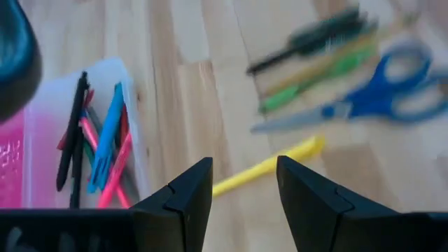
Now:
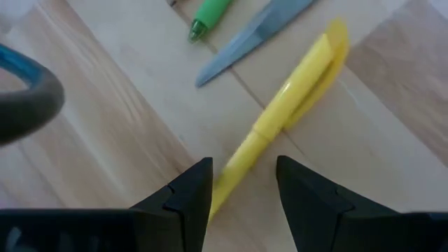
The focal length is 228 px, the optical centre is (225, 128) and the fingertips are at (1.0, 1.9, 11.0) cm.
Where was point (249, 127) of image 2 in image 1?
[261, 161]
